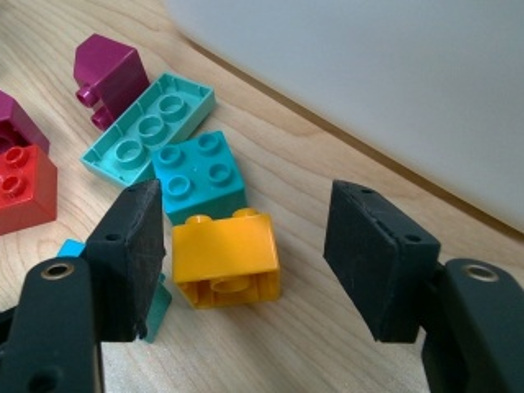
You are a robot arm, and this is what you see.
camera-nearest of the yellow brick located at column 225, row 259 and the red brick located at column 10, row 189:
yellow brick
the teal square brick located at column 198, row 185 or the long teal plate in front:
teal square brick
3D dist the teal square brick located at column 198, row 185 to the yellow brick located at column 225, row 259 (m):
0.039
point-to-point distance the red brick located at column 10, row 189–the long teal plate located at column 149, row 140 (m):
0.063
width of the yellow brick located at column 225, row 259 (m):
0.032
